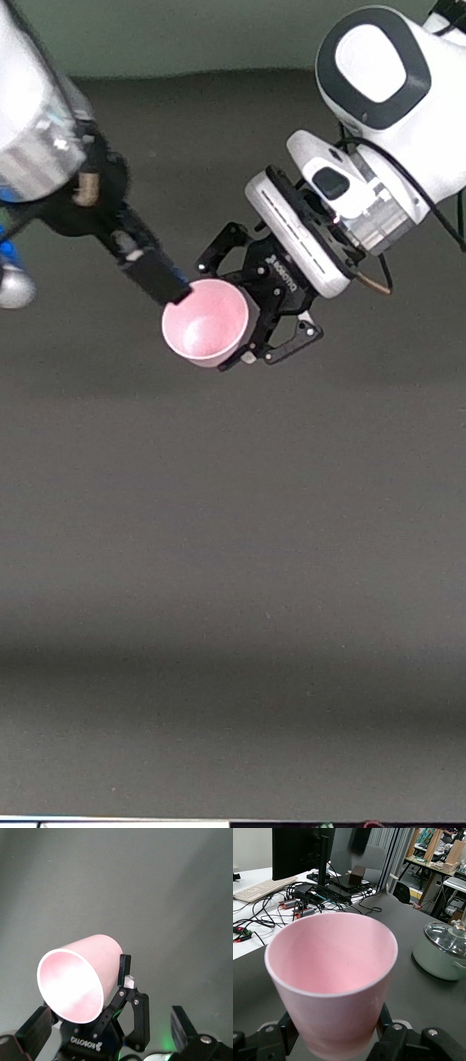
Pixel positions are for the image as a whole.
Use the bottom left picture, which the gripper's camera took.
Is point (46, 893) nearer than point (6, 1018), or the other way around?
point (46, 893)

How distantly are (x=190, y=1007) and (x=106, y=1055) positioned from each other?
0.553 meters

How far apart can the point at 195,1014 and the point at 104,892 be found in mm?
514

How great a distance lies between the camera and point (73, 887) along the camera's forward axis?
0.585 metres

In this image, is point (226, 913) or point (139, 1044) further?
point (226, 913)

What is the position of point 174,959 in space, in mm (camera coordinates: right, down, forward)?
(182, 47, 634)

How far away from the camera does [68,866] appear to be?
56.2 centimetres

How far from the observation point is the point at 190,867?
1.723ft

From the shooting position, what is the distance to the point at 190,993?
676 millimetres

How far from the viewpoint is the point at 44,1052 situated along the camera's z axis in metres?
0.906

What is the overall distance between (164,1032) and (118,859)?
0.623 metres

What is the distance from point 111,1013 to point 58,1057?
0.251ft

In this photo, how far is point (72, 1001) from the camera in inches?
9.27

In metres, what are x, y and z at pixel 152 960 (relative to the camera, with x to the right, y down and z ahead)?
(0.113, 0.049, 0.646)

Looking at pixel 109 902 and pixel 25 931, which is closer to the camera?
pixel 109 902

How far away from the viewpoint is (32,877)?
58.9 cm

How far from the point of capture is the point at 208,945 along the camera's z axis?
602 mm
